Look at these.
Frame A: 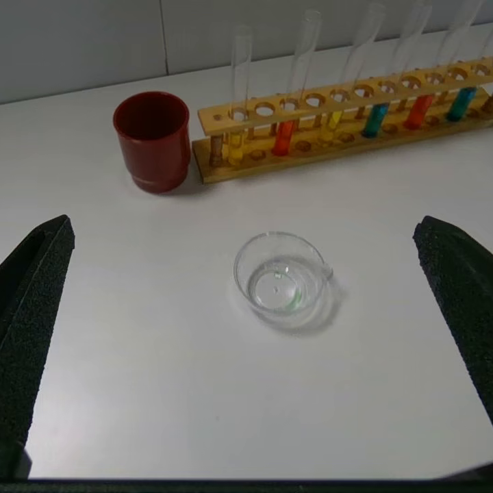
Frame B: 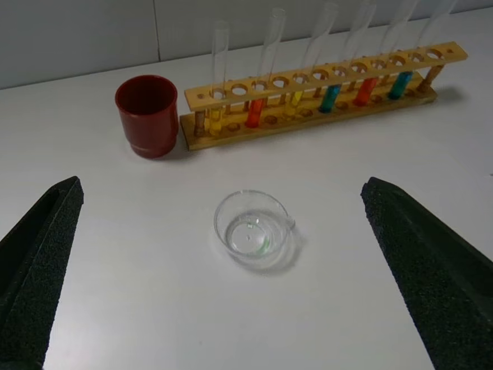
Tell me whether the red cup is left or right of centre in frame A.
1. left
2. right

1

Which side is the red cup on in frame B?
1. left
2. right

1

